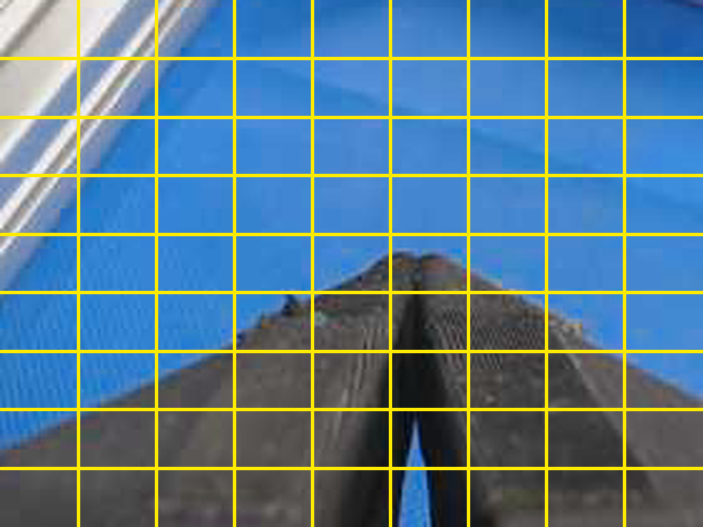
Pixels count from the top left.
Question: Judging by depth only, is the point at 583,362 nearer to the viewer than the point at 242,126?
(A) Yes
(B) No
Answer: (A) Yes

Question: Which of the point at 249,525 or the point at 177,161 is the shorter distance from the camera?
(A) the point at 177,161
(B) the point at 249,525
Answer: (B) the point at 249,525

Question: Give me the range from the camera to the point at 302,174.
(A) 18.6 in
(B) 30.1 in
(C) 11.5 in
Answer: (C) 11.5 in

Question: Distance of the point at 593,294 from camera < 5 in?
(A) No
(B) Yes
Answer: (A) No

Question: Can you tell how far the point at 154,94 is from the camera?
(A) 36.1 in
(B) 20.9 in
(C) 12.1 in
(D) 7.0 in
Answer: (C) 12.1 in

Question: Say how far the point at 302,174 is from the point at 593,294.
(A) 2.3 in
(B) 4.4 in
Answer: (A) 2.3 in

